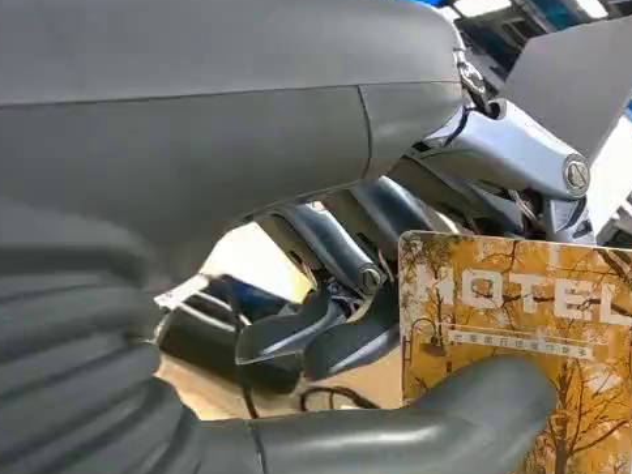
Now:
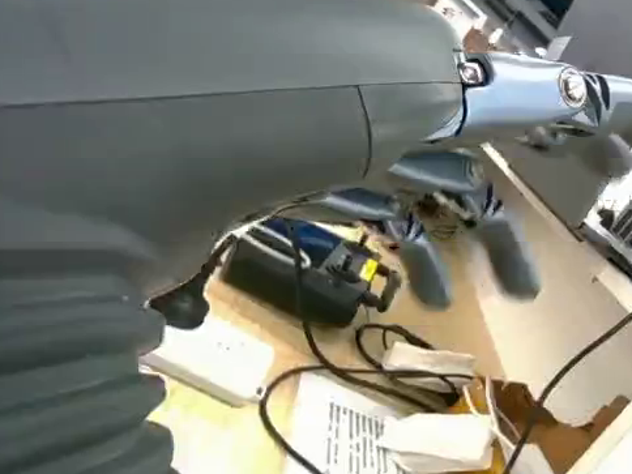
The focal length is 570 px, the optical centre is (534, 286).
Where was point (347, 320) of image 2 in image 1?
[290, 386]
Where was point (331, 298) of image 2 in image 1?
[273, 364]
